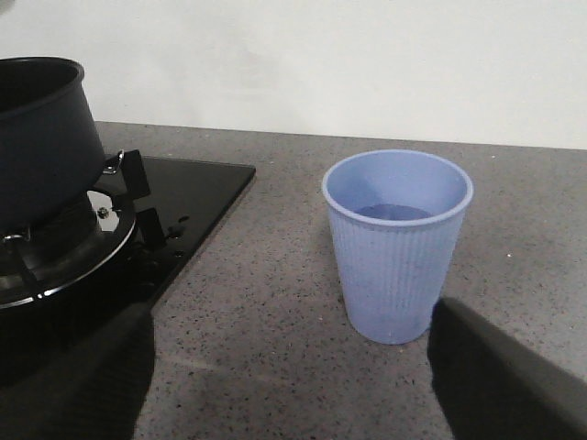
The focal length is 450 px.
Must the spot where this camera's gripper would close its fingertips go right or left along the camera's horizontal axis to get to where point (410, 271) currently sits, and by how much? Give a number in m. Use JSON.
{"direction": "right", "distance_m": 0.061}

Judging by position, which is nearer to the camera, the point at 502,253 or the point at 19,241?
the point at 19,241

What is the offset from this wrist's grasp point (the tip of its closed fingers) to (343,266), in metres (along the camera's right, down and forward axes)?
(0.027, 0.002, 0.151)

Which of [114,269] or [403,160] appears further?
[114,269]

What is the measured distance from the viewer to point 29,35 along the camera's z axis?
61.0 centimetres

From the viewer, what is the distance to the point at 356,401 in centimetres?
26.2

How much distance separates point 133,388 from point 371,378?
0.667ft

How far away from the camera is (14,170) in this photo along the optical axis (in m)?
0.296

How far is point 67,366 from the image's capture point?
0.268 feet

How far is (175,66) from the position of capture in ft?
1.881

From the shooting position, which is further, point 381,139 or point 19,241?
point 381,139

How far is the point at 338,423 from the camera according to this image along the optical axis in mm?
252

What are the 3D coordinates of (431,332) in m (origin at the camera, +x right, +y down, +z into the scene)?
(0.034, 0.031, 0.114)

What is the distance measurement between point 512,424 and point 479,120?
0.477 metres

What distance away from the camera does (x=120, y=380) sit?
92 millimetres

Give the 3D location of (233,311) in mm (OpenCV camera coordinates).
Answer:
(-47, 74, 330)

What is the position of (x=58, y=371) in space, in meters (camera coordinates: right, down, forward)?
(-0.042, 0.029, 0.080)

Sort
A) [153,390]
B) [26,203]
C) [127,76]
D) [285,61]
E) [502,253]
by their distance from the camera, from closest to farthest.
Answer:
[153,390], [26,203], [502,253], [285,61], [127,76]

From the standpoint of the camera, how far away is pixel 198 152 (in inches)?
21.77

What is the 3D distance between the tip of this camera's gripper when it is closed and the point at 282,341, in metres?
0.194

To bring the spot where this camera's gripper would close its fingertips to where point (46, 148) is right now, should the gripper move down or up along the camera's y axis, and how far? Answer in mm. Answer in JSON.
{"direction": "up", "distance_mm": 75}

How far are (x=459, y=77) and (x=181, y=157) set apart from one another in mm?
329

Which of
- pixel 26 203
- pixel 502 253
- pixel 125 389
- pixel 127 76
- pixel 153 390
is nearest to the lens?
pixel 125 389

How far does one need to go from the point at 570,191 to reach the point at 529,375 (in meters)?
0.407

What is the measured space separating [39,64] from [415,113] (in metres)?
0.379

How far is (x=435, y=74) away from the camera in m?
0.488

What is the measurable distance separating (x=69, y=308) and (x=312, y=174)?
264mm
